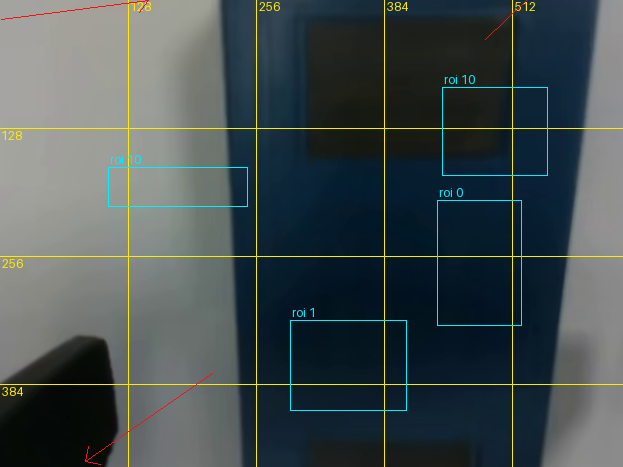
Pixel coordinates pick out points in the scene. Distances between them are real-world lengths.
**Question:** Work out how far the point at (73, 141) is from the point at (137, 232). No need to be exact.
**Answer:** 3 cm

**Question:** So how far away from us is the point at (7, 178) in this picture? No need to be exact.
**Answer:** 17 cm

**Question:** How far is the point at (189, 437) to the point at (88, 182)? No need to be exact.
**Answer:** 7 cm

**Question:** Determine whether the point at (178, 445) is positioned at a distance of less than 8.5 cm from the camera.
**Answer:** No

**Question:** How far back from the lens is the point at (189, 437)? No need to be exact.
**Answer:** 18 cm

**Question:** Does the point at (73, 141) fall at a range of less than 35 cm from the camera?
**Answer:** Yes

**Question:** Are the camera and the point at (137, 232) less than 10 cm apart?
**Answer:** No

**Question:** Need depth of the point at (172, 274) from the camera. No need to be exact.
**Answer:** 17 cm

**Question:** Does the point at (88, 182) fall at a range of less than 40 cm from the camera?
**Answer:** Yes

